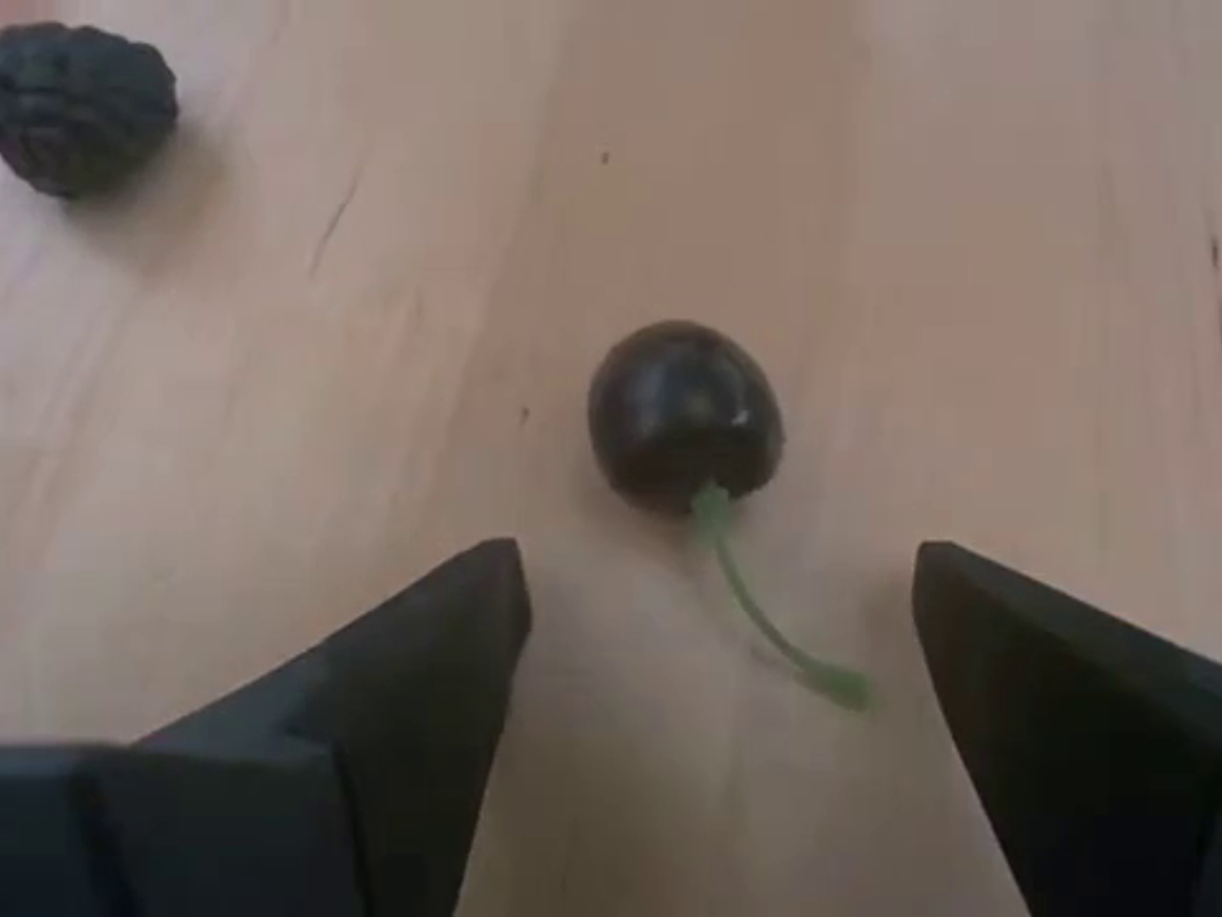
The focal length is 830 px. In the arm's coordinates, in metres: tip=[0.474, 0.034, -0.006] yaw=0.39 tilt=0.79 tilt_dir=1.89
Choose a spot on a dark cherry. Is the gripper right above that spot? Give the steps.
Dark cherry: pixel (686, 413)
Spot straight below the gripper: (701, 592)
Error right in the image ≈ -0.004 m
Error up in the image ≈ 0.016 m
Image right, in the arm's axes = (cos(yaw), sin(yaw)) = (cos(0.39), sin(0.39)) = (0.925, 0.380)
Image up, in the arm's axes = (-sin(yaw), cos(yaw)) = (-0.380, 0.925)
Move = error right × image right + error up × image up = -0.004 × (0.925, 0.380) + 0.016 × (-0.380, 0.925) = (-0.010, 0.013) m
Goal = tip + move = (0.474, 0.034) + (-0.010, 0.013) = (0.464, 0.047) m
Length of the move = √((-0.010)² + 0.013²) = 0.016 m
Lined up (within 0.02 m)? 0.016 < 0.02, so yes
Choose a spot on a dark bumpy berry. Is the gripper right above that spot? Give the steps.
Dark bumpy berry: pixel (67, 108)
Spot straight below the gripper: (701, 592)
Error right in the image ≈ -0.090 m
Error up in the image ≈ 0.061 m
Image right, in the arm's axes = (cos(yaw), sin(yaw)) = (cos(0.39), sin(0.39)) = (0.925, 0.380)
Image up, in the arm's axes = (-sin(yaw), cos(yaw)) = (-0.380, 0.925)
Move = error right × image right + error up × image up = -0.090 × (0.925, 0.380) + 0.061 × (-0.380, 0.925) = (-0.106, 0.022) m
Goal = tip + move = (0.474, 0.034) + (-0.106, 0.022) = (0.368, 0.056) m
Length of the move = √((-0.106)² + 0.022²) = 0.108 m
Lined up (within 0.02 m)? 0.108 ≥ 0.02, so no
